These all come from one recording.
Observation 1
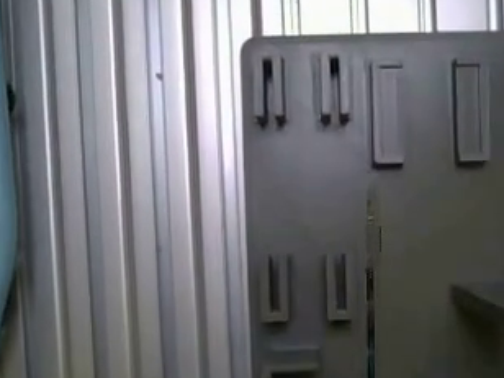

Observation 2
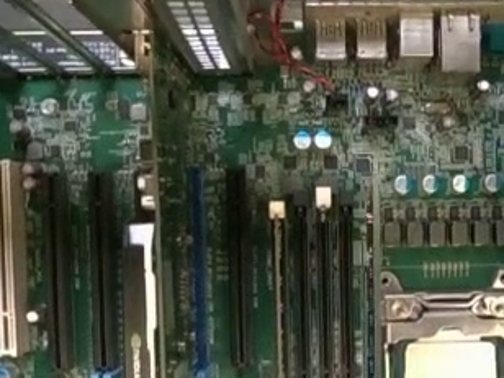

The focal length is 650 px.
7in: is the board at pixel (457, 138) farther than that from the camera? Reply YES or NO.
YES.
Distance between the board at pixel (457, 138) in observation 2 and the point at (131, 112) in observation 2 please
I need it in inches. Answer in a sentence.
The point at (131, 112) in observation 2 lies at a distance from the board at pixel (457, 138) in observation 2 of about 5.9in.
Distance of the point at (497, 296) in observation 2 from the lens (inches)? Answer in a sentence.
The z-distance from the camera to the point at (497, 296) in observation 2 is 11.2in.
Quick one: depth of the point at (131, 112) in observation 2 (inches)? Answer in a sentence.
The z-distance from the camera to the point at (131, 112) in observation 2 is 12.0in.
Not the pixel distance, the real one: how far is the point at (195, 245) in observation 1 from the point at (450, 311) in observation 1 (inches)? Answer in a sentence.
Going straight from the point at (195, 245) in observation 1 to the point at (450, 311) in observation 1 covers 6.0in.
